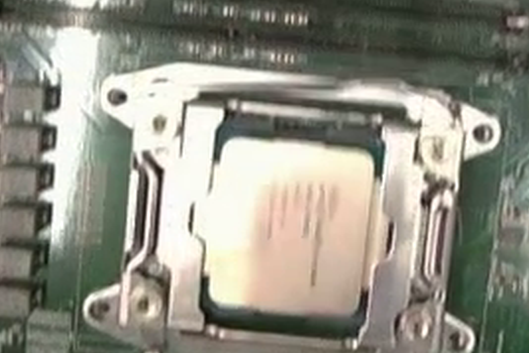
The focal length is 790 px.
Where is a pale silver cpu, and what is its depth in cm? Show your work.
Pixel: (290, 223)
Edge pixels: (129, 205), (453, 230)
Size in pixels = √((453 - 129)² + (230 - 205)²) = 325 px
Physical size ≈ 8.4 cm
Distance = focal length × physical size / size in pixels = 790 × 8.4 / 325 = 20.4 cm
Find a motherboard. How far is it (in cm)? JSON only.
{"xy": [102, 143], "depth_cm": 20.4}
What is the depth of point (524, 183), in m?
0.210
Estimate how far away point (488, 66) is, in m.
0.205
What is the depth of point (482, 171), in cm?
20.9
